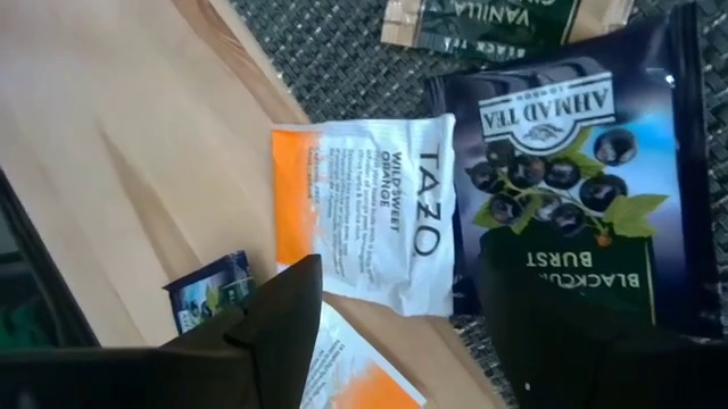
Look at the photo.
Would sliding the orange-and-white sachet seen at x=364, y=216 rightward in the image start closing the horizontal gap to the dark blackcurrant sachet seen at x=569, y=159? yes
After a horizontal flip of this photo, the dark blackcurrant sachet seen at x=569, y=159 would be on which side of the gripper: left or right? left
